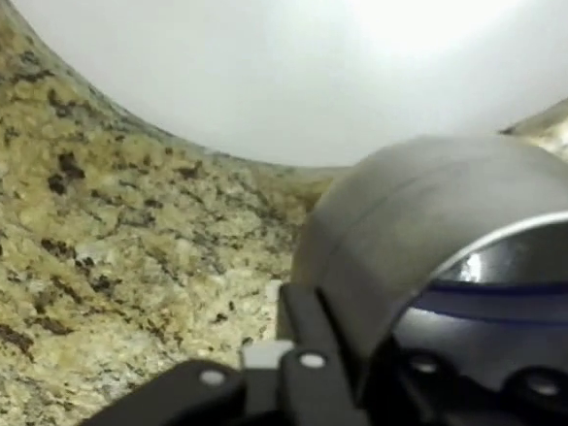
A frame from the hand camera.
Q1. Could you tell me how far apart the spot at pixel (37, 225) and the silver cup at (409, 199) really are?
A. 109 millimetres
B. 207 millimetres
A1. B

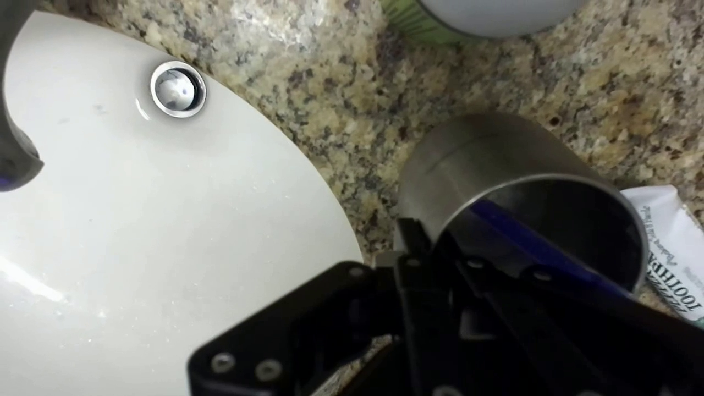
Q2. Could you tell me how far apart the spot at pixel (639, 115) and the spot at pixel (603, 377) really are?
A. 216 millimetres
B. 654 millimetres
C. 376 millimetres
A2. A

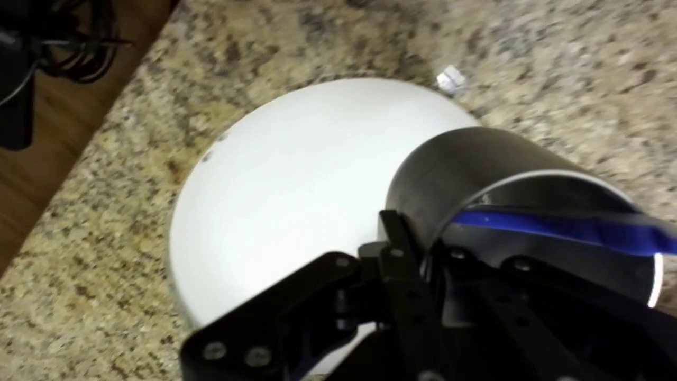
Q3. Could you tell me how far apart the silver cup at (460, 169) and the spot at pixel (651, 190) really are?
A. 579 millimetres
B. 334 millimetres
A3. B

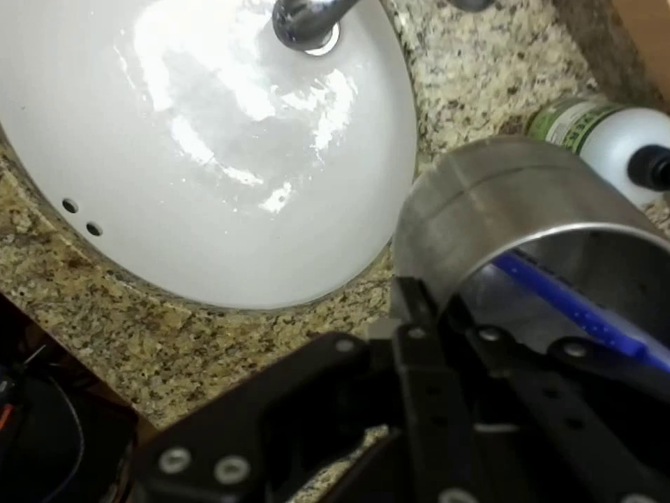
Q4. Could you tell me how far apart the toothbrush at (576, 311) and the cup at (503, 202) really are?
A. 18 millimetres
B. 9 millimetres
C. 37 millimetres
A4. C

